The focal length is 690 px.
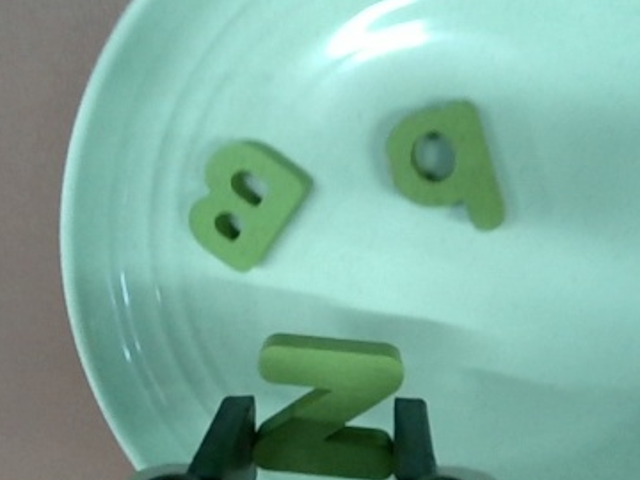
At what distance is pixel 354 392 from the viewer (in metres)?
0.16

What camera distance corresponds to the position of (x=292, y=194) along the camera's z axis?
177mm

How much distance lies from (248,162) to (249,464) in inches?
2.86

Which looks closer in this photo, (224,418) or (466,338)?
(224,418)

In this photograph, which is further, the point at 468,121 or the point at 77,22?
the point at 77,22

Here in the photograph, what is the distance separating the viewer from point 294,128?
17.7 centimetres

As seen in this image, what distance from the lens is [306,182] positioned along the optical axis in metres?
0.18

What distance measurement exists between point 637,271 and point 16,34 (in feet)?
0.58

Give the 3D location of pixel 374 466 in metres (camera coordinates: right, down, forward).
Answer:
(0.012, 0.051, 0.158)

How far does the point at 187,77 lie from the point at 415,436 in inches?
3.97

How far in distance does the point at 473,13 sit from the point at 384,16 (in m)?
0.02

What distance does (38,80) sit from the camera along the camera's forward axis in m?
0.20

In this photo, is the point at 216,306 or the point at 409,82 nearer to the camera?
the point at 409,82

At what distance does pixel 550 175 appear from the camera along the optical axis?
6.55 inches

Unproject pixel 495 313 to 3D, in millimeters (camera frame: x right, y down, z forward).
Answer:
(46, 19, 179)

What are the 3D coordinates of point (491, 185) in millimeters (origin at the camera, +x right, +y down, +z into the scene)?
(41, -13, 164)

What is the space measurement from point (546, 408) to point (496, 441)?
0.02m

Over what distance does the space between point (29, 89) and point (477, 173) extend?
0.13m

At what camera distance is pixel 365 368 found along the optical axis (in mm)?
161

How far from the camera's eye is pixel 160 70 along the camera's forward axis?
16.9 cm

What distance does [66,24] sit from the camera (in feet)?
0.62
